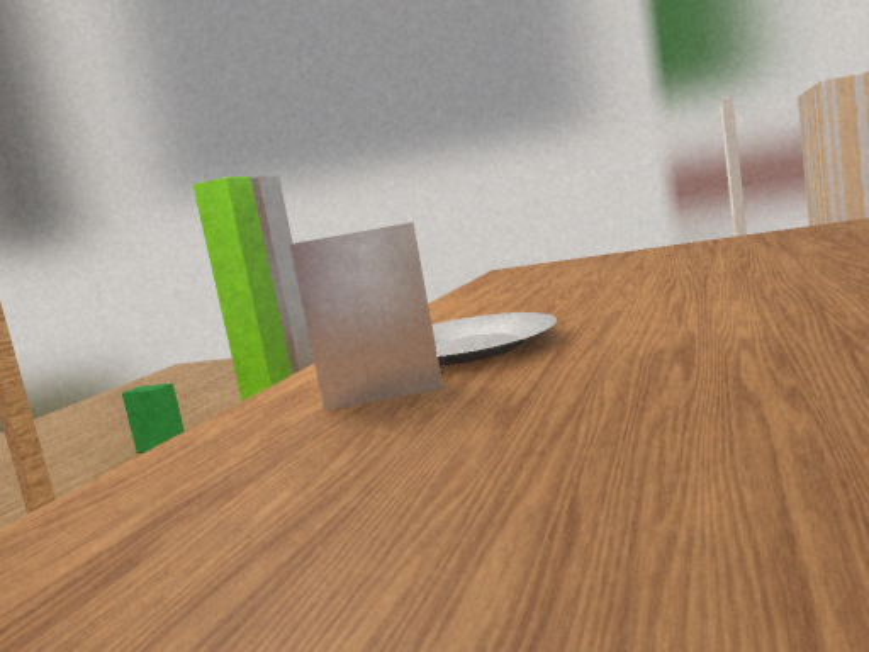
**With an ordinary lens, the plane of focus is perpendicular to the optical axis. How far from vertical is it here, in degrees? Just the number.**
9

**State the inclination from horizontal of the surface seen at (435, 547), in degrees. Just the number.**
0

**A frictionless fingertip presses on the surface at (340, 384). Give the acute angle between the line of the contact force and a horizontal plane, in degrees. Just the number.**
0

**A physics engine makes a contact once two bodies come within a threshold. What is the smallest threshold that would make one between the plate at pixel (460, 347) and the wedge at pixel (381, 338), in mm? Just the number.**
31

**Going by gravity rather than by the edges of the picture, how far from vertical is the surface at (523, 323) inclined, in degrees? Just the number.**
70

